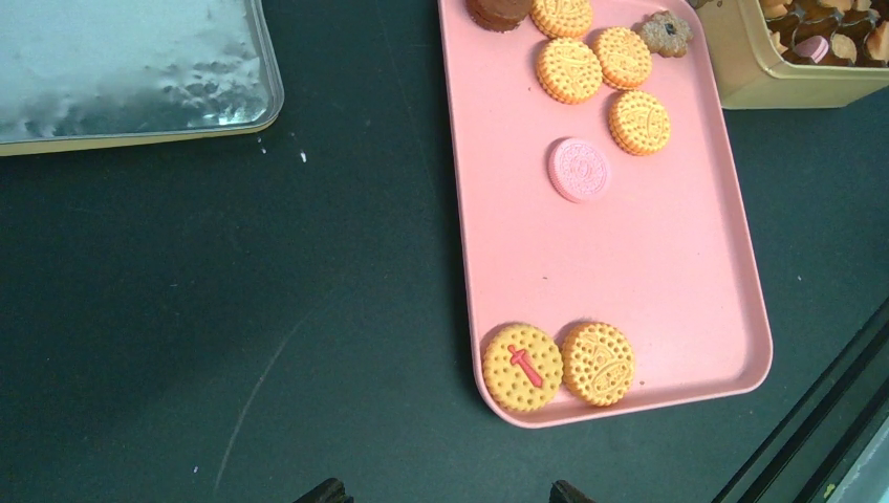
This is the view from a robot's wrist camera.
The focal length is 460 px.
Sweeping across the image from its left edge, which of the pink cookie at pixel (579, 162) or the lid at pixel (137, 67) would the gripper draw level with first? Answer: the lid
Which direction, right or left, in the image should the pink cookie at pixel (579, 162) be carried to place it onto the lid? Answer: left
In the OpenGL convention, where the camera looks down the negative z axis, which object has a z value nearer to zero, the brown flower-shaped cookie at pixel (665, 31) or the lid? Answer: the lid
If I push the brown flower-shaped cookie at pixel (665, 31) from its right side, will it move toward the centre or away from the centre of the photo? Answer: toward the centre
